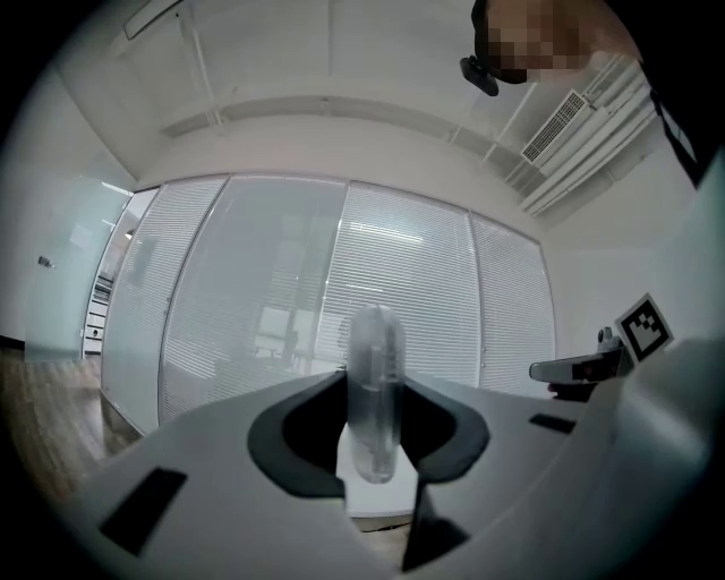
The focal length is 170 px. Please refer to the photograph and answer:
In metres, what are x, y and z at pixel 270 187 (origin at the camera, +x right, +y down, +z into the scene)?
(-0.677, -0.739, 1.042)

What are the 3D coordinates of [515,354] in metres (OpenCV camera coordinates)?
(1.120, 0.478, 0.968)

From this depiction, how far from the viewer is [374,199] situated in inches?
44.15

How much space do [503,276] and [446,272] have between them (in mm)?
542

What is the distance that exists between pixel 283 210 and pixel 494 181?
6.921ft

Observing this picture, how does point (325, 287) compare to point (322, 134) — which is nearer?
point (325, 287)

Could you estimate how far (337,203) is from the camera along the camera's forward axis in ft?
3.533

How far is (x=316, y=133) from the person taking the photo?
1.238m

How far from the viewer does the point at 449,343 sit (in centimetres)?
93.0

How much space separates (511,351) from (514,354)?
0.046m

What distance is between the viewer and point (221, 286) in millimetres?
830

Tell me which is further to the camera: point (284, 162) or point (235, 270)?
point (284, 162)

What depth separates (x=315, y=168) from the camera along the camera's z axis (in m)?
1.121

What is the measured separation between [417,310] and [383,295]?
0.220 meters

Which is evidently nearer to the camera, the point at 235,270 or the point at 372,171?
the point at 235,270

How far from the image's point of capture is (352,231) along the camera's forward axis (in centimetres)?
103.5

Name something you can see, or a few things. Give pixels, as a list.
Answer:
- calculator (374,392)

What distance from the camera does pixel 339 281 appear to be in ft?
3.100
